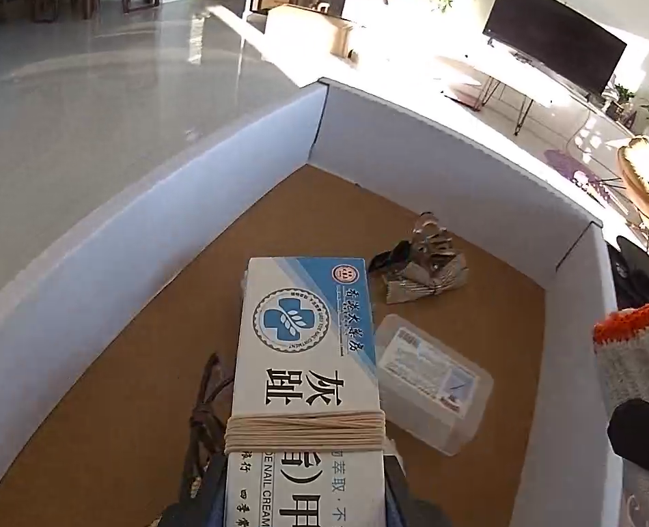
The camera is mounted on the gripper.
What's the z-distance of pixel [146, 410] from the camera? 8.8 inches
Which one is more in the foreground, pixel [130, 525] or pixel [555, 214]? pixel [130, 525]
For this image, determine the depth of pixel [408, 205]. 16.9 inches
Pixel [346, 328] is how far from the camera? 4.8 inches
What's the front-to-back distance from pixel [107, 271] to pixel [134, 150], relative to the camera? 46.5 inches
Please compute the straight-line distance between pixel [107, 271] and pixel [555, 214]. 14.7 inches
